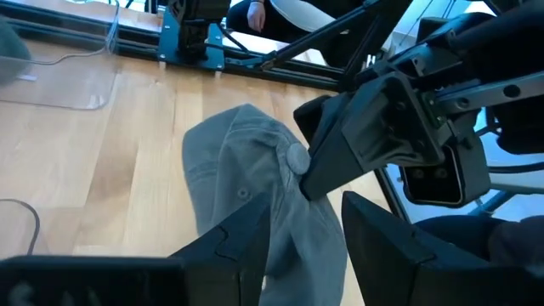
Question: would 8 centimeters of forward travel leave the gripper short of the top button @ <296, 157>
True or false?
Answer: false

